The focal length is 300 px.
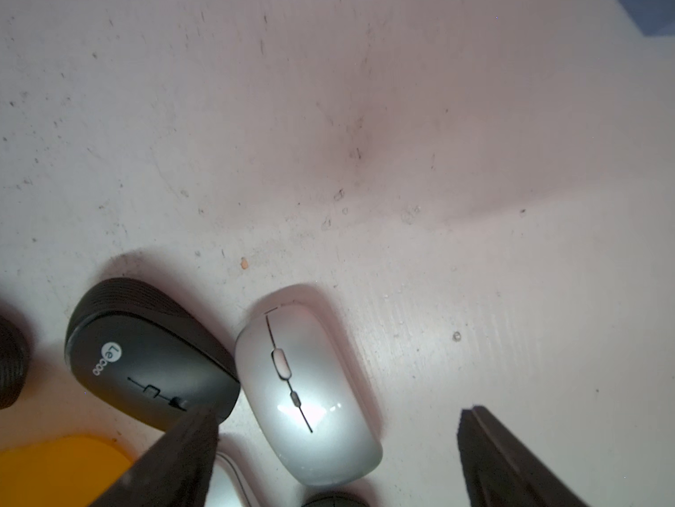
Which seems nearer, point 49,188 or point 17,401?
point 49,188

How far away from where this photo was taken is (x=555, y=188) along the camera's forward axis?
156mm

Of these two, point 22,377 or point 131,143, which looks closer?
point 131,143

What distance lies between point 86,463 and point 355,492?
16.6 centimetres

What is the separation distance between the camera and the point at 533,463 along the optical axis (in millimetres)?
64

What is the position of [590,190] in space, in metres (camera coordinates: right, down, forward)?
(0.135, -0.031, 0.155)

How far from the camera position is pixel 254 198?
0.537ft

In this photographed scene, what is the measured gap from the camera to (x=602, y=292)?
0.17 meters

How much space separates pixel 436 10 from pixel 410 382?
0.19 metres

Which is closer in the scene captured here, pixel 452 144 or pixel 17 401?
pixel 452 144

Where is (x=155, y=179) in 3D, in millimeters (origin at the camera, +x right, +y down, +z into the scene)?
(-97, -37, 164)

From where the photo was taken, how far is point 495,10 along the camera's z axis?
14.1cm

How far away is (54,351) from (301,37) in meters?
0.22

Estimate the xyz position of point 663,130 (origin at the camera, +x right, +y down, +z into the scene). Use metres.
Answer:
(0.167, -0.059, 0.148)

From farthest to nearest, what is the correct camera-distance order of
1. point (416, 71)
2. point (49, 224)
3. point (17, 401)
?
point (17, 401)
point (49, 224)
point (416, 71)

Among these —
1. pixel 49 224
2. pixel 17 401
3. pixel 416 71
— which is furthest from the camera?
pixel 17 401

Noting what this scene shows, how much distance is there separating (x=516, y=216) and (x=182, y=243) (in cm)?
18.5

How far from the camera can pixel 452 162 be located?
0.16 metres

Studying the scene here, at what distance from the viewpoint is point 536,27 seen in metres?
0.14

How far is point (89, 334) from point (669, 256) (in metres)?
0.31

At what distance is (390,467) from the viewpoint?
0.19 m

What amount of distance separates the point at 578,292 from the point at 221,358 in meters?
0.20

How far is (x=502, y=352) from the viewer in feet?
0.57
